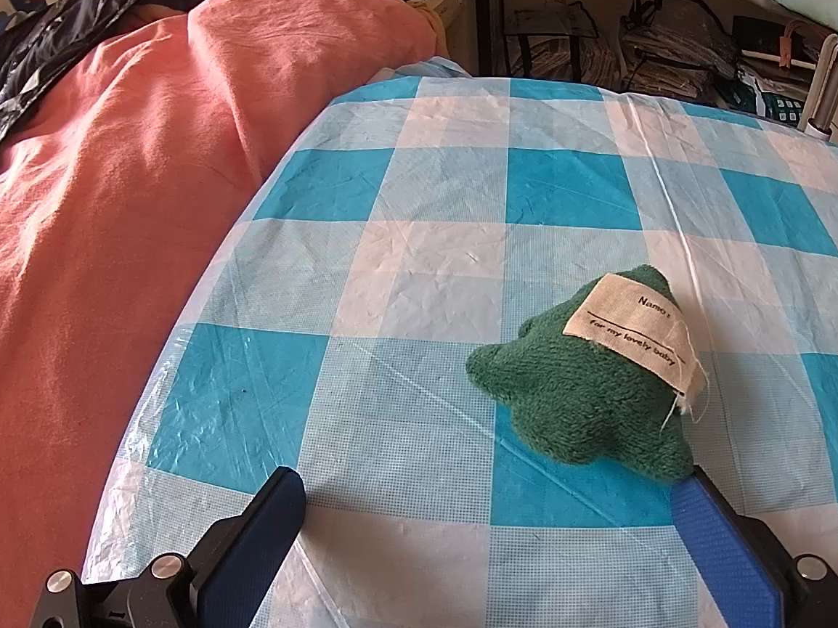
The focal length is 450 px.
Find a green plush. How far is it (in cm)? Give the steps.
Location: (579, 401)
Edge pixels: (530, 447), (646, 369)
Size in pixels = √((646 − 530)² + (447 − 369)²) = 140 px
True size ≈ 3.2 cm
Depth = focal length × true size / size in pixels = 450 × 3.2 / 140 = 10.3 cm
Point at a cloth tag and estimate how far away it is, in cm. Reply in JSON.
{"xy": [623, 316], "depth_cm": 11.3}
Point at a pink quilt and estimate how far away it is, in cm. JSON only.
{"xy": [123, 223], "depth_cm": 14.7}
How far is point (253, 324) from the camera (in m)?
0.14
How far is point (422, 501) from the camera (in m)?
0.11
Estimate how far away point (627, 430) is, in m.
0.10
